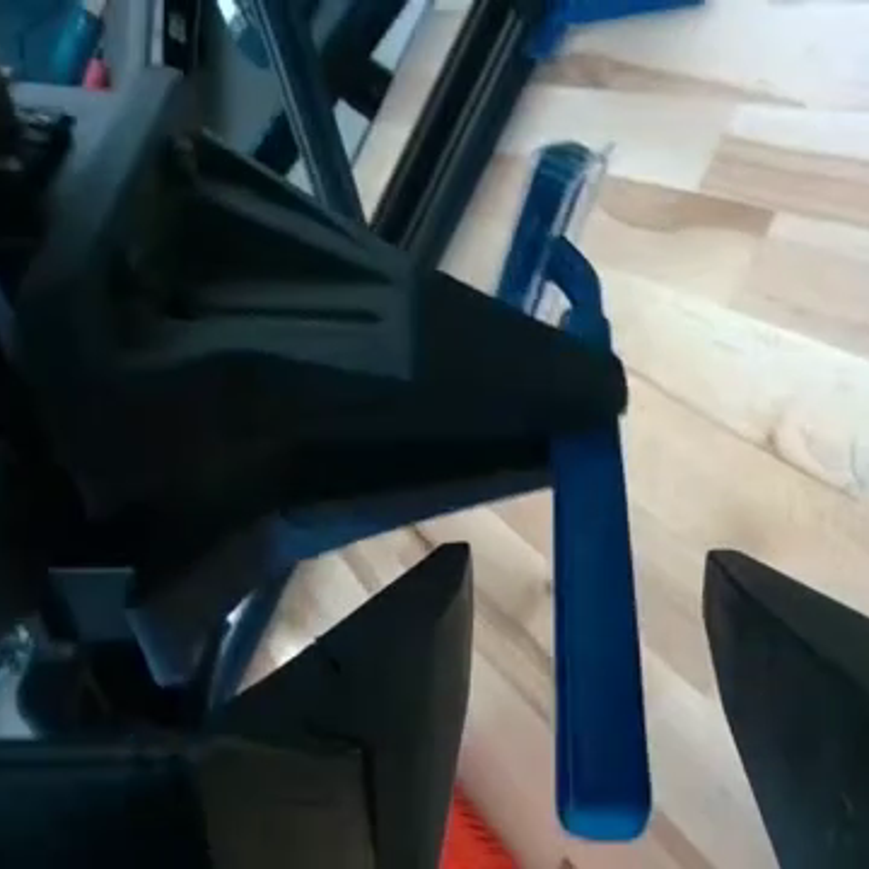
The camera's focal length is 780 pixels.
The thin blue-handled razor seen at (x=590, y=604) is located 0.8 centimeters from the end effector's fingertips.
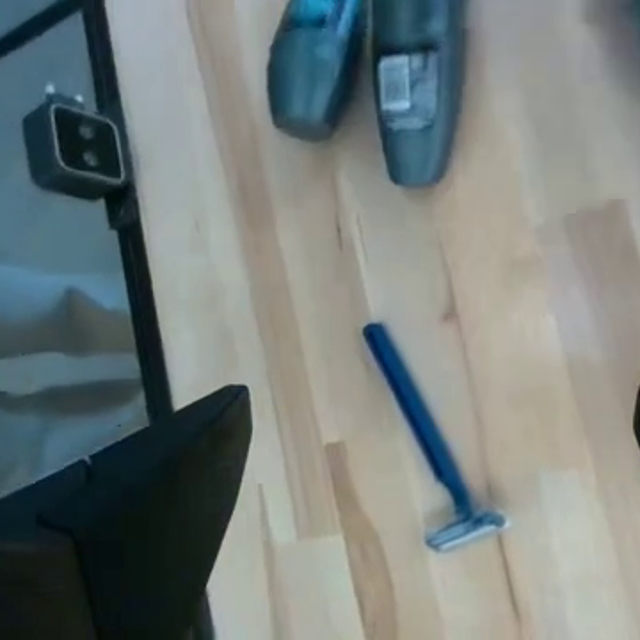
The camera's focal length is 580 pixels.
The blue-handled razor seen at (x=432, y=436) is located 17.8 centimeters from the end effector's fingertips.
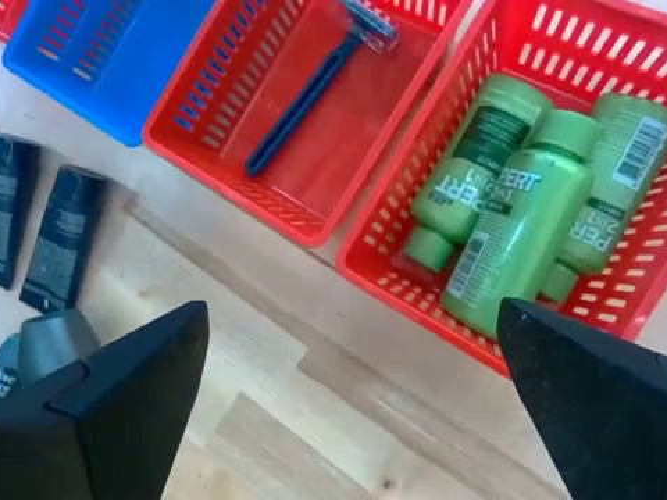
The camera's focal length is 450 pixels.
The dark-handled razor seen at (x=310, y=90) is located 18.5 centimeters from the end effector's fingertips.
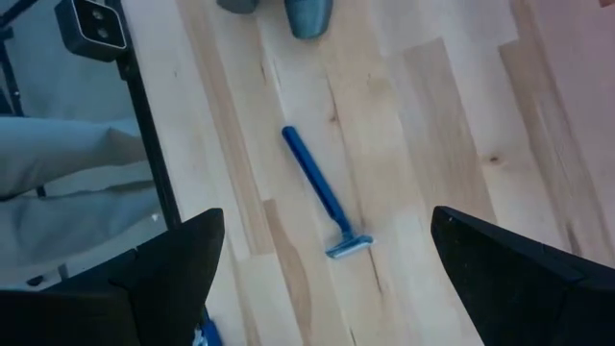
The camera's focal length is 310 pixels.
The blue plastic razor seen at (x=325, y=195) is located 14.5 centimeters from the end effector's fingertips.
